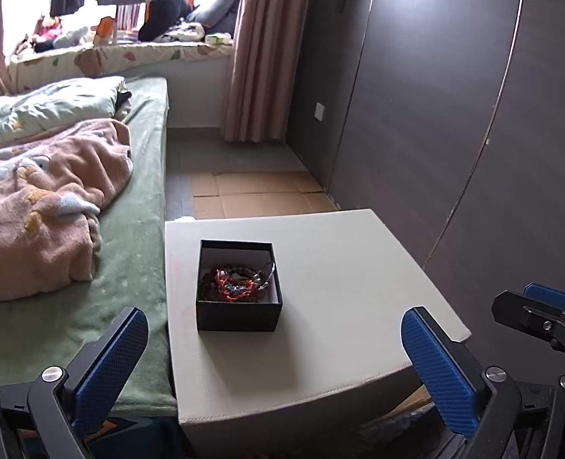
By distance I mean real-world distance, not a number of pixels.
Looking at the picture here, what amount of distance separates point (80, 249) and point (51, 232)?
5.5cm

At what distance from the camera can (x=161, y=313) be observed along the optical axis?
1.221 feet

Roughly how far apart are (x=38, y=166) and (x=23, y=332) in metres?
0.35

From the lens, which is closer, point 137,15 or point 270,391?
point 270,391

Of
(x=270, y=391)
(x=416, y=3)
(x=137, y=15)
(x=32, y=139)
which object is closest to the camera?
(x=270, y=391)

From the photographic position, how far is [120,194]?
562 millimetres

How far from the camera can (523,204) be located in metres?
0.57

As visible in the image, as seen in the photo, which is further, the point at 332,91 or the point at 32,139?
the point at 332,91

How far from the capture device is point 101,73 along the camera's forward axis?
1386mm

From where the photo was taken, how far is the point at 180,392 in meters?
0.29

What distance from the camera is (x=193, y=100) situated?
1.72 m

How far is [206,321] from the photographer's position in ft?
1.15

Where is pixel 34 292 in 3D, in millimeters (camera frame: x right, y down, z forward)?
(-348, 92, 315)

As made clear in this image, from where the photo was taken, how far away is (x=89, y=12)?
1.61 metres

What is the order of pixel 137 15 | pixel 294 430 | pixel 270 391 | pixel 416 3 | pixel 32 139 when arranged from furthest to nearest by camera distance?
pixel 137 15 → pixel 416 3 → pixel 32 139 → pixel 294 430 → pixel 270 391

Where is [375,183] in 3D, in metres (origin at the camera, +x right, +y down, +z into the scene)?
(0.376, -0.181, 1.174)

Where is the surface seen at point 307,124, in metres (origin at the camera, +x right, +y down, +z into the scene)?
(0.148, -0.618, 1.710)

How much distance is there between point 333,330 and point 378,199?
34.19 inches

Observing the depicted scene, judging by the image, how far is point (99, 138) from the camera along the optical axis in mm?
621

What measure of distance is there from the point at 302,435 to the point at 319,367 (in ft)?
0.79

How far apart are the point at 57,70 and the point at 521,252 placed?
7.457ft

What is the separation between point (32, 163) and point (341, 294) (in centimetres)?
63.7

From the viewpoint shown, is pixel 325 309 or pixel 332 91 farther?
pixel 332 91
